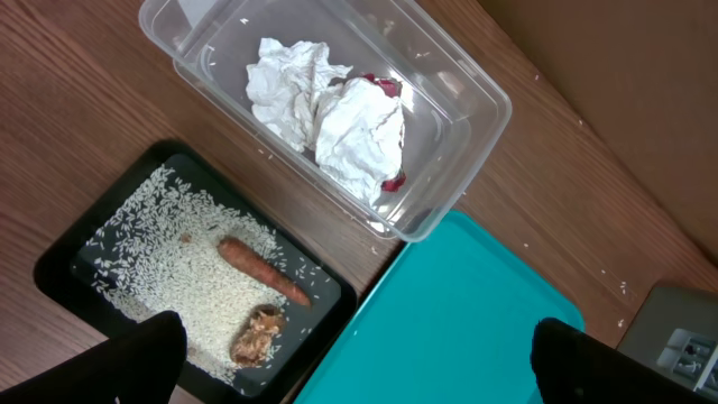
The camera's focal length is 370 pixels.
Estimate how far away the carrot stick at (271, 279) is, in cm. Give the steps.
Real size ≈ 12.0 cm
Opposite edges: (220, 241), (306, 306)
Size in the image = √((306 − 220)² + (306 − 241)²) = 108 px
Distance = focal length × real size ÷ size in the image = 370 × 12.0 ÷ 108 = 41.1 cm
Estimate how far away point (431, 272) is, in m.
0.465
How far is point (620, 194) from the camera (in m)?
0.544
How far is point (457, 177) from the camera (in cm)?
38.8
